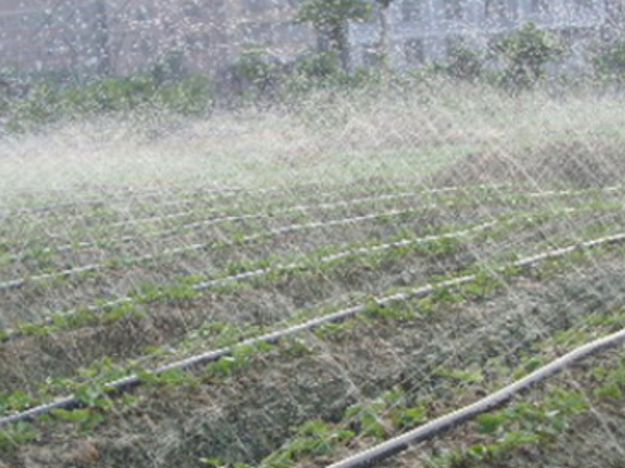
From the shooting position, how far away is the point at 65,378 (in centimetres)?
776

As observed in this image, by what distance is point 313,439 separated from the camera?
19.3ft

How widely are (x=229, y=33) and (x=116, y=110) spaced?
388 inches

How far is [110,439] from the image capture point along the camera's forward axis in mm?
6214

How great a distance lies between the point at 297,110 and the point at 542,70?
5832 mm

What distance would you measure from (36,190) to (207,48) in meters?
20.7

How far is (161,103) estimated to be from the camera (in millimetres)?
34341

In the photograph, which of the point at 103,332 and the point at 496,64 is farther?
the point at 496,64

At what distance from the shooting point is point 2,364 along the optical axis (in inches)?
313

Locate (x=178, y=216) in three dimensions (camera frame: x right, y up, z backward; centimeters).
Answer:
(-153, 21, -1561)

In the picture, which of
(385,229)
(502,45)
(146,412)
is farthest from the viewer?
(502,45)

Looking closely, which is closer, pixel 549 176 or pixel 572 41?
pixel 549 176

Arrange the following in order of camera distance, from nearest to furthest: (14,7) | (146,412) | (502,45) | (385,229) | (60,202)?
(146,412) < (385,229) < (60,202) < (502,45) < (14,7)

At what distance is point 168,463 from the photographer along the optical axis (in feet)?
20.6

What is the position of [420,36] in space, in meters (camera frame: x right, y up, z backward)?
(3.24, 5.95, -42.64)

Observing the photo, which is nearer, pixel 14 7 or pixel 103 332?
pixel 103 332

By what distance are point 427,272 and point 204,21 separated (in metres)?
32.6

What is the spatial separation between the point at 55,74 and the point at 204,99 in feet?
23.7

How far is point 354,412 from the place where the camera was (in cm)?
671

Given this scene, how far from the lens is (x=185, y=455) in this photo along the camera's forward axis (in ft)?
21.1

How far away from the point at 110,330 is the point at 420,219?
6.57 metres

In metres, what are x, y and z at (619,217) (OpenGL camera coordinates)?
(3.04, 0.15, -14.06)

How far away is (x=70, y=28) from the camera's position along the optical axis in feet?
141
